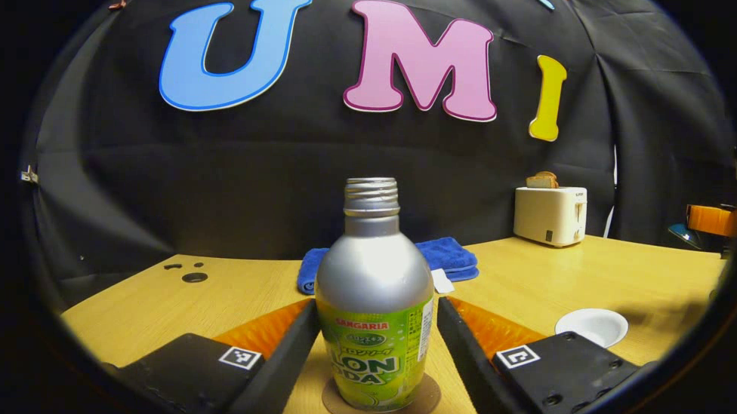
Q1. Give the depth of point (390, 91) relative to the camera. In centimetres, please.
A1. ~34.9 cm

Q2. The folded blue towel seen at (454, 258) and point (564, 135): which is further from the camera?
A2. point (564, 135)

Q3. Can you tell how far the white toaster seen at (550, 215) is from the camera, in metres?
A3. ~0.427 m

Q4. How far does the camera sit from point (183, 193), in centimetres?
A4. ~33.2 cm

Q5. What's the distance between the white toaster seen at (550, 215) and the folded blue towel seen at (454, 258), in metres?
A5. ~0.287 m

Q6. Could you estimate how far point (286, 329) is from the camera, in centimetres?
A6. ~10.3 cm

